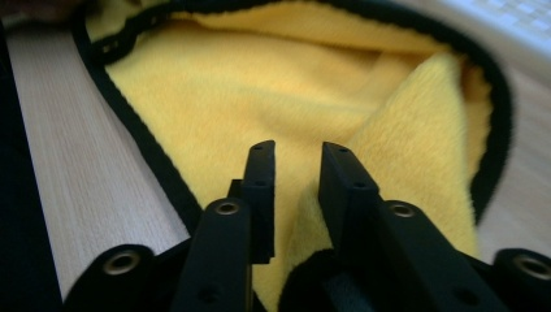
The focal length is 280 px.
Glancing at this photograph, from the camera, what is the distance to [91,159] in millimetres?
155

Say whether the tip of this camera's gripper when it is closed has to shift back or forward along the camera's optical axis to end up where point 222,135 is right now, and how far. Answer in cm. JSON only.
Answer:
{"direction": "forward", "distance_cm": 3.3}

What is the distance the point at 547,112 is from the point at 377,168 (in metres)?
0.134

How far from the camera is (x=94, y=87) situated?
184mm

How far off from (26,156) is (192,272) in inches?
6.47

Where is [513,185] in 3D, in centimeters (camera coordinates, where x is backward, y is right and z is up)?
(-14.1, 12.0, -1.5)

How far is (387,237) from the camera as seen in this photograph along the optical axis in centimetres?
6.3

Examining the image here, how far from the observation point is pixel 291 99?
15.9cm

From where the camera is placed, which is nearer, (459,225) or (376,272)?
(376,272)

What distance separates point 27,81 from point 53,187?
0.096 meters

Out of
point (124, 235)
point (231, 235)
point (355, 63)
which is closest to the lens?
point (231, 235)

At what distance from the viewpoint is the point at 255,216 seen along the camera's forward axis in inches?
3.03

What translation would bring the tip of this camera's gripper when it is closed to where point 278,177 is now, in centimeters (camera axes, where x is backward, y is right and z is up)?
(-1.2, -0.7, -0.3)

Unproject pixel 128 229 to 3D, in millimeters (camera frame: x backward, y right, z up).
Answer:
(-133, -70, -35)

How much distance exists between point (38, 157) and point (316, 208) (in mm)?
158

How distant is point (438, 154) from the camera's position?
11.0 centimetres

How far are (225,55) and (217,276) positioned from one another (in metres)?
0.172

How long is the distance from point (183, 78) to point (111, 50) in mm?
65

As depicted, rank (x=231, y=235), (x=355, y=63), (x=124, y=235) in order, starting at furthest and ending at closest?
1. (x=355, y=63)
2. (x=124, y=235)
3. (x=231, y=235)

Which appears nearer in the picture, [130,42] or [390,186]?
[390,186]

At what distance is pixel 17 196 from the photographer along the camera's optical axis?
0.144m

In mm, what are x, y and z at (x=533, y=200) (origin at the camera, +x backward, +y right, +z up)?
(-137, 126, -22)

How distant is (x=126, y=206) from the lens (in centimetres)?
13.9

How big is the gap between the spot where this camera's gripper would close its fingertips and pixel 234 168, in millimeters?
33

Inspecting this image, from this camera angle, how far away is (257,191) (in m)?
0.075

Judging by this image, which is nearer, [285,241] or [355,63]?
[285,241]

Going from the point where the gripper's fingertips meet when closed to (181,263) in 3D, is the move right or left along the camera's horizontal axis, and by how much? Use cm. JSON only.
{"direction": "left", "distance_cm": 3.1}
